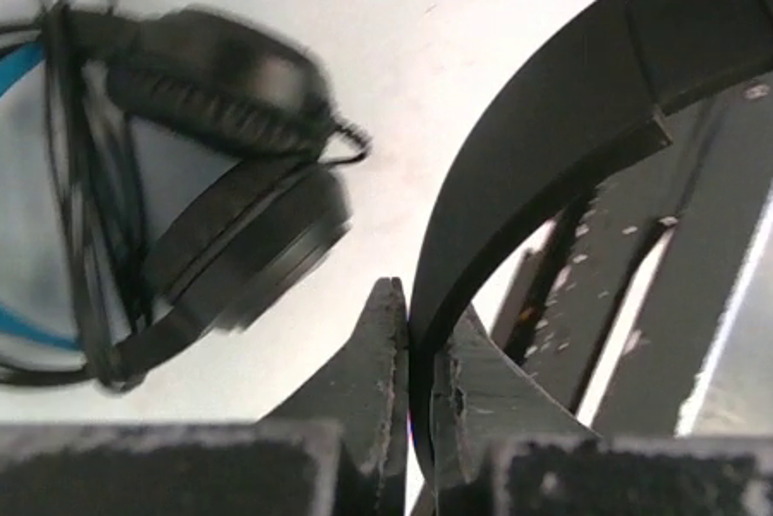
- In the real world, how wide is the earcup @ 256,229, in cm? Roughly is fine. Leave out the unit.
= 5
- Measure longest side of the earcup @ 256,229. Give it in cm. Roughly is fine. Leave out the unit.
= 9
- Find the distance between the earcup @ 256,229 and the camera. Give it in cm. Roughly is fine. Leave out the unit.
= 31
